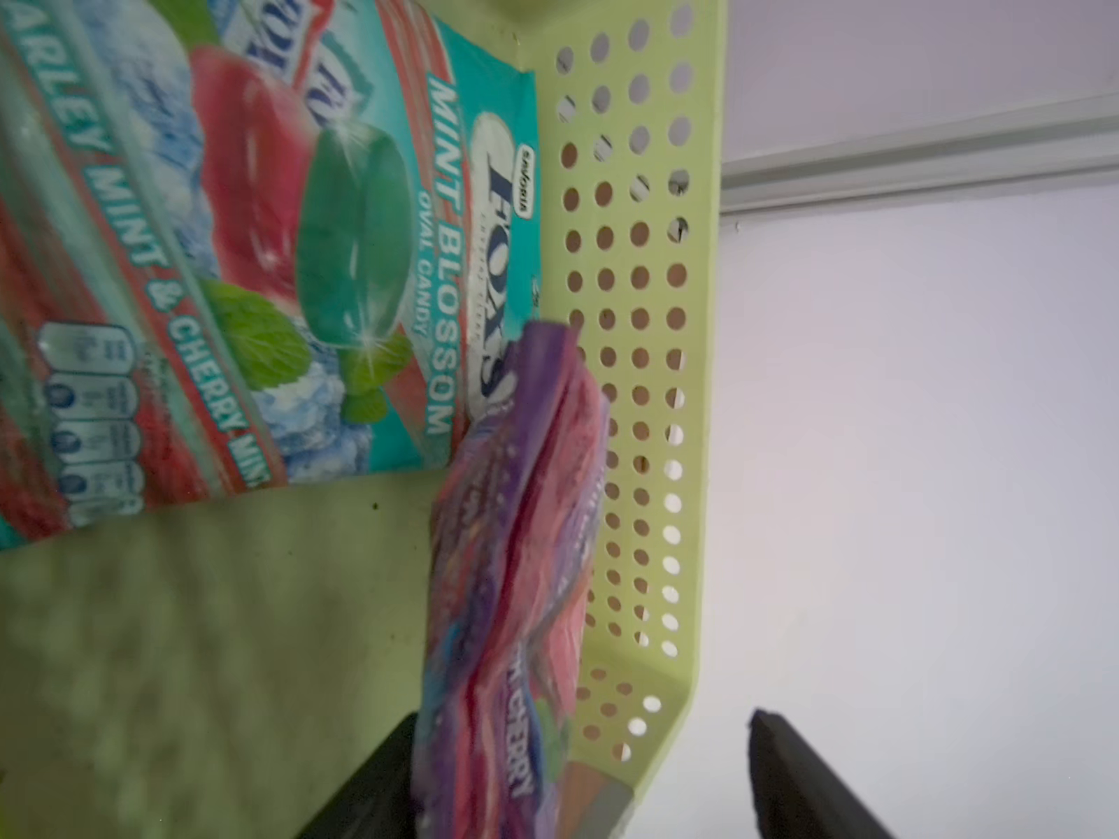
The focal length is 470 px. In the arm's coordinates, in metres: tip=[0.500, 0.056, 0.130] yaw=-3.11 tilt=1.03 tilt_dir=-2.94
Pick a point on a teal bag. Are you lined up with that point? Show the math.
Teal bag: pixel (243, 254)
Spot straight below the gripper: (355, 589)
Error right in the picture ≈ -0.013 m
Error up in the picture ≈ 0.082 m
Picture right, in the arm's axes = (cos(yaw), sin(yaw)) = (cos(-3.11), sin(-3.11)) = (-1.000, -0.032)
Picture up, in the arm's axes = (-sin(yaw), cos(yaw)) = (0.032, -1.000)
Move = error right * picture right + error up * picture up = -0.013 * (-1.000, -0.032) + 0.082 * (0.032, -1.000) = (0.016, -0.082) m
Goal = tip + move = (0.500, 0.056) + (0.016, -0.082) = (0.516, -0.026) m
Distance to move = sqrt(0.016^2 + (-0.082)^2) = 0.084 m
Lined up (within 0.02 m)? 0.084 >= 0.02, so no
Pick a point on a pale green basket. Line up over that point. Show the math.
Pale green basket: pixel (643, 290)
Spot straight below the gripper: (355, 589)
Error right in the picture ≈ 0.107 m
Error up in the picture ≈ 0.073 m
Picture right, in the arm's axes = (cos(yaw), sin(yaw)) = (cos(-3.11), sin(-3.11)) = (-1.000, -0.032)
Picture up, in the arm's axes = (-sin(yaw), cos(yaw)) = (0.032, -1.000)
Move = error right * picture right + error up * picture up = 0.107 * (-1.000, -0.032) + 0.073 * (0.032, -1.000) = (-0.105, -0.076) m
Goal = tip + move = (0.500, 0.056) + (-0.105, -0.076) = (0.395, -0.020) m
Distance to move = sqrt((-0.105)^2 + (-0.076)^2) = 0.130 m
Already lined up (within 0.02 m)? 0.130 >= 0.02, so no
